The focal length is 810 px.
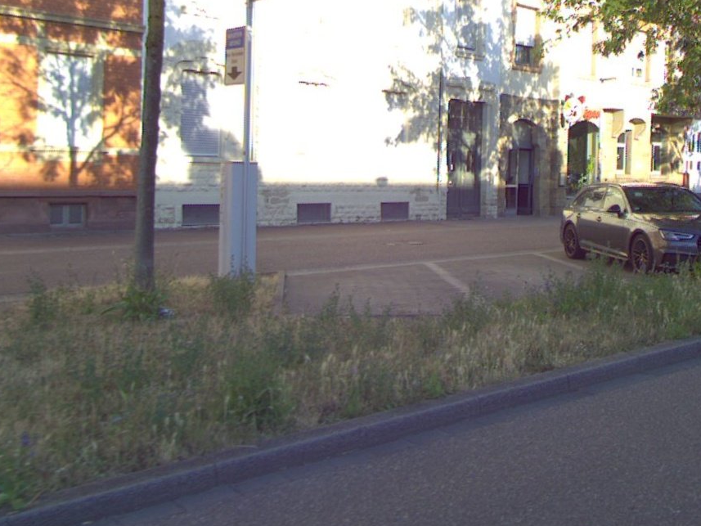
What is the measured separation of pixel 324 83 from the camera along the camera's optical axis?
821 inches

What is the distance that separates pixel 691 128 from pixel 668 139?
160cm

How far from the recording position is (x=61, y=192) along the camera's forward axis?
16.7 meters

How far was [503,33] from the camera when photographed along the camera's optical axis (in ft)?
82.2

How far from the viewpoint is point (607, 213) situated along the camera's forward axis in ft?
45.6

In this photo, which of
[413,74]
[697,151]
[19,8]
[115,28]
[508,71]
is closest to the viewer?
[19,8]

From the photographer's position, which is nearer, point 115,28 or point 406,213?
point 115,28

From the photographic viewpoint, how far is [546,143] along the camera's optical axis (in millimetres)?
26945

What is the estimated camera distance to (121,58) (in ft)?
56.3

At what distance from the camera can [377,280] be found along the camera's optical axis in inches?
453

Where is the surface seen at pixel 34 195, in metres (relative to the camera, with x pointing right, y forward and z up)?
(-6.36, 16.38, 1.34)

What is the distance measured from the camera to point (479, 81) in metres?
24.4

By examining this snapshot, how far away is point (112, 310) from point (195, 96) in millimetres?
11597

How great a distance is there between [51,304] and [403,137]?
15753mm

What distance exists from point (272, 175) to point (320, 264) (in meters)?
6.80

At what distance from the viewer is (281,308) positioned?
850cm

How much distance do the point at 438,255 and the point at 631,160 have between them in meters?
17.8

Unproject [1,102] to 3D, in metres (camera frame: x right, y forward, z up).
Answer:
(-6.84, 15.78, 3.04)

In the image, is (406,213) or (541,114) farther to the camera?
(541,114)

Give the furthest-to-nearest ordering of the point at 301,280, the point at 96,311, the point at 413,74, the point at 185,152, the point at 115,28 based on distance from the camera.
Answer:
the point at 413,74
the point at 185,152
the point at 115,28
the point at 301,280
the point at 96,311

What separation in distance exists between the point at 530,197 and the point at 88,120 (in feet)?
50.8

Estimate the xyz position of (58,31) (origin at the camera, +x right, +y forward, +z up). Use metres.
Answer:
(-5.96, 16.30, 4.55)

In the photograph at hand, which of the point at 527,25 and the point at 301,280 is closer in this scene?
the point at 301,280
